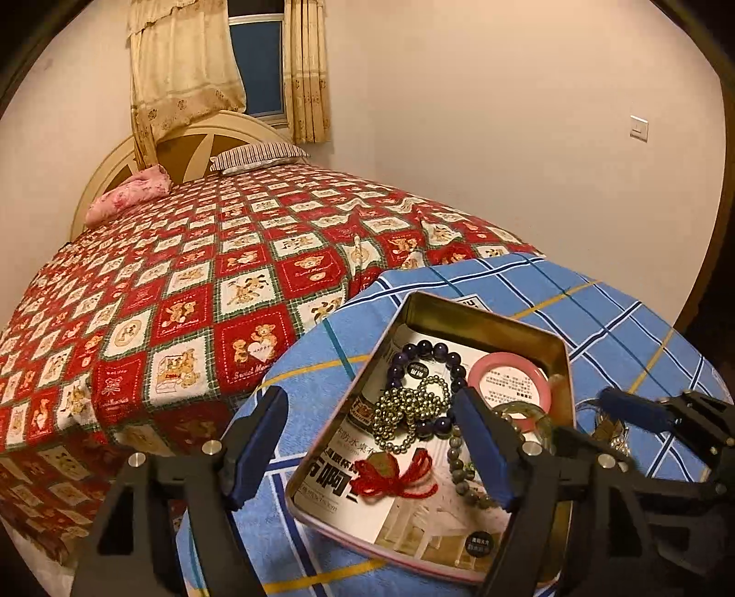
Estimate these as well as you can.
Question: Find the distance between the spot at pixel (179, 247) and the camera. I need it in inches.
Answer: about 20.6in

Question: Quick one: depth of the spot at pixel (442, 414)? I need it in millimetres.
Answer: about 194mm

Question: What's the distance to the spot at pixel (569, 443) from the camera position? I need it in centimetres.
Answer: about 10.1cm

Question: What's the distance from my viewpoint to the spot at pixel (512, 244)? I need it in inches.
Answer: about 20.2in

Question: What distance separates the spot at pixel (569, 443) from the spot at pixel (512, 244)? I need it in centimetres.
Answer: about 50.1cm

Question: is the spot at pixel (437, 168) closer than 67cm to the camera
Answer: nope

